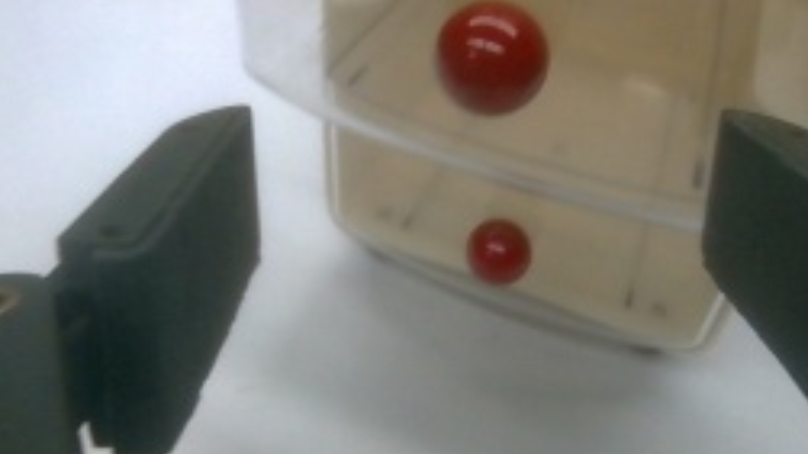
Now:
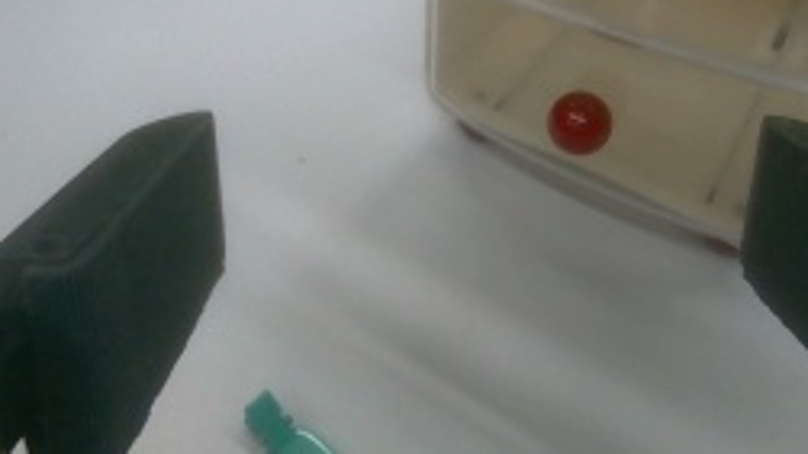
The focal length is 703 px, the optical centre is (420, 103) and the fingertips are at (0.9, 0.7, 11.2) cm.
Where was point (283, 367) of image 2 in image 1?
out of view
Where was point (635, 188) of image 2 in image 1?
[558, 301]
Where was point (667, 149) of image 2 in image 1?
[584, 259]
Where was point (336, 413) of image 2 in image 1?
out of view
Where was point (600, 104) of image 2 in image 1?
[518, 231]
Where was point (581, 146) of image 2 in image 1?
[503, 277]
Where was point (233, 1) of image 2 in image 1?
[104, 123]
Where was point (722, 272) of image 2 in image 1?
[648, 375]
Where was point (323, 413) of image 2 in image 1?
out of view
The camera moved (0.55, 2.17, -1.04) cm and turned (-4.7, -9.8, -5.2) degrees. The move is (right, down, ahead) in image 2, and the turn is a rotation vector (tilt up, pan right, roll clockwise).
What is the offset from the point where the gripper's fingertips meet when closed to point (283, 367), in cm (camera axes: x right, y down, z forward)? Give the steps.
Match in image 1: out of view, so can't triangulate
Depth ≈ 19.8 cm
Right of the camera = (x − centre x) × depth ÷ focal length = (283 − 420) × 19.8 ÷ 703 = -3.9 cm
Down from the camera = (y − centre y) × depth ÷ focal length = (367 − 103) × 19.8 ÷ 703 = 7.4 cm
From the fingertips = (right, down, depth) − fingertips = (-3.9, 7.4, 19.8) − (0.9, 0.7, 11.2) = (-4.8, 6.7, 8.6) cm
Would closing now pinch that exact spot? no
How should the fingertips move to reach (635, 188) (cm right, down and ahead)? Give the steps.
Match in image 1: (558, 301)
Lens distortion: small
Without the rotation = (558, 301) rotated by (4.7, 9.8, 5.2) degrees = (667, 265)
Shift in y = 265 − 188 = 77 px
Pixels from centre = 265 − 103 = 162 px
Depth = (focal length × move down − pixels from centre × move ahead) ÷ shift = (703 × 2.17 − 162 × (-1.04)) ÷ 77 = (1525.51 − (-168.48)) ÷ 77 = 1693.99 ÷ 77 = 22.0 cm
Right of the camera = (x − centre x) × depth ÷ focal length = (635 − 420) × 22.0 ÷ 703 = 6.7 cm
Down from the camera = (y − centre y) × depth ÷ focal length = (188 − 103) × 22.0 ÷ 703 = 2.7 cm
From the fingertips = (right, down, depth) − fingertips = (6.7, 2.7, 22.0) − (0.9, 0.7, 11.2) = (5.8, 2.0, 10.8) cm
Would closing now pinch that exact spot? no
